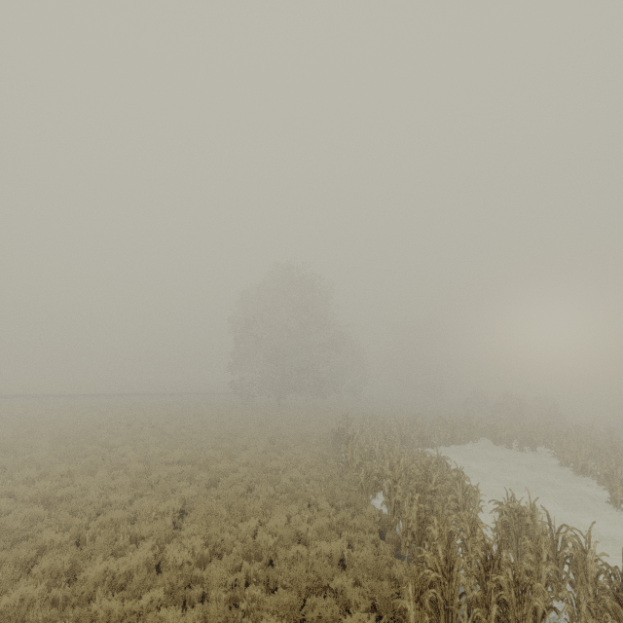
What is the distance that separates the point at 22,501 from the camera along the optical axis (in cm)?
995

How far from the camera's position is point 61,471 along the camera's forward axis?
11812mm

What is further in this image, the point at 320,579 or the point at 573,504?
the point at 573,504

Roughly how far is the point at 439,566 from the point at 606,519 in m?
13.6

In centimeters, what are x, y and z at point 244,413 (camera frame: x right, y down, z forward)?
(-651, 992, 3039)

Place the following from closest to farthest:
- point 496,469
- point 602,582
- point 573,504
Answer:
point 602,582, point 573,504, point 496,469

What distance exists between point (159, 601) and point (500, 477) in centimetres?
1925

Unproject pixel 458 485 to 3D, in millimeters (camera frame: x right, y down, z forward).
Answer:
(5101, 6010, 10773)

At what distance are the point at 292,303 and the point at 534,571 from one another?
30.9m

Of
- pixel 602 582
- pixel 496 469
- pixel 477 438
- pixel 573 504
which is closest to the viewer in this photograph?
pixel 602 582

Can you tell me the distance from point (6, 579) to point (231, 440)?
1353cm

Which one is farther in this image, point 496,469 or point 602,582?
point 496,469

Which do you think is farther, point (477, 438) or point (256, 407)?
point (256, 407)

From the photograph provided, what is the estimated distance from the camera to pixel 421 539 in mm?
7992

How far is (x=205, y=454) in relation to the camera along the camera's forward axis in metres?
15.7

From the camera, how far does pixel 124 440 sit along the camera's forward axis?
18188 mm

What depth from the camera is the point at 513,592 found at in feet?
18.0

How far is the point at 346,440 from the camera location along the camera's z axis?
54.1 ft

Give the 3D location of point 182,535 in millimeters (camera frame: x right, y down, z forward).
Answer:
(-3358, 5841, 8109)

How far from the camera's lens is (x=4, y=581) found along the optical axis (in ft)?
20.3
